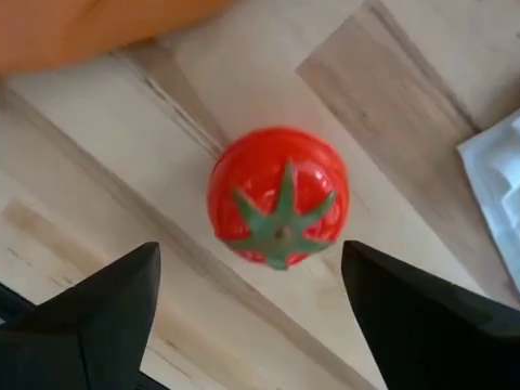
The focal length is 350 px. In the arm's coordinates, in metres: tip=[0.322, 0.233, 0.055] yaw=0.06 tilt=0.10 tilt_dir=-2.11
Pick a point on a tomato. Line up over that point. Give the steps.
Tomato: at (278, 194)
Going straight down, the gripper lands at: (255, 233)
Gap right in the image ~ 0.007 m
Gap up in the image ~ 0.015 m
Image right, in the arm's axes = (cos(yaw), sin(yaw)) = (cos(0.06), sin(0.06)) = (0.998, 0.060)
Image up, in the arm's axes = (-sin(yaw), cos(yaw)) = (-0.060, 0.998)
Move = gap right * image right + gap up * image up = 0.007 * (0.998, 0.060) + 0.015 * (-0.060, 0.998) = (0.006, 0.015) m
Goal = tip + move = (0.322, 0.233) + (0.006, 0.015) = (0.328, 0.248) m
Distance to move = sqrt(0.006**2 + 0.015**2) = 0.016 m
Lined up before moving (within 0.02 m)? 0.016 < 0.02, so yes
